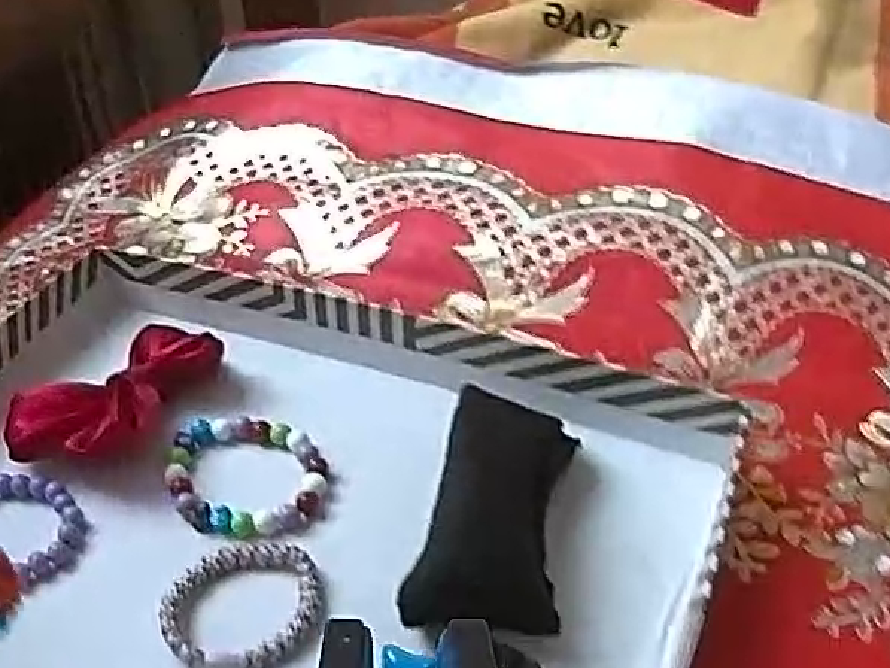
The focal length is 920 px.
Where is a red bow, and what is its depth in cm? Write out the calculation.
Pixel: (90, 418)
Opposite edges: (10, 451), (220, 342)
Apparent size = √((220 - 10)² + (451 - 342)²) = 237 px
Actual size ≈ 10.5 cm
Depth = focal length · actual size / apparent size = 920 · 10.5 / 237 = 40.8 cm
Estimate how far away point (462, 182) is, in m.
0.49
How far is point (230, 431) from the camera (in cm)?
39.4
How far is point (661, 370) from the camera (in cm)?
41.6
